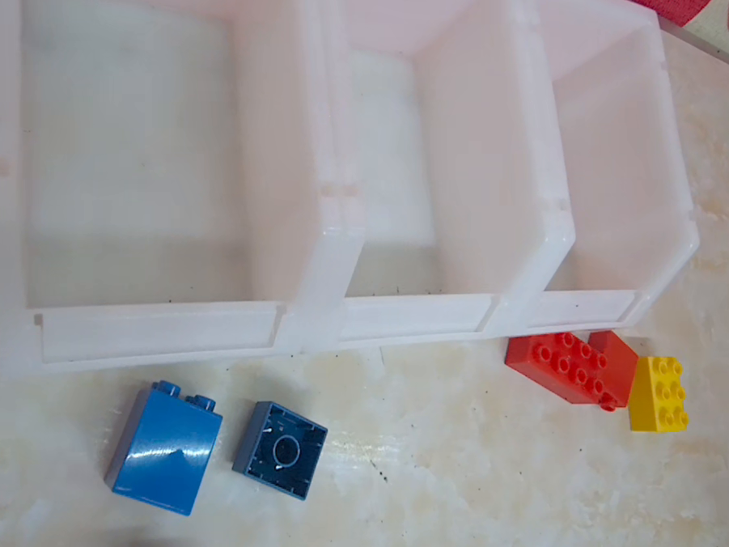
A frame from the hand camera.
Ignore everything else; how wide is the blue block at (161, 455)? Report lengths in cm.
Edge to edge, the blue block at (161, 455) spans 3.4 cm.
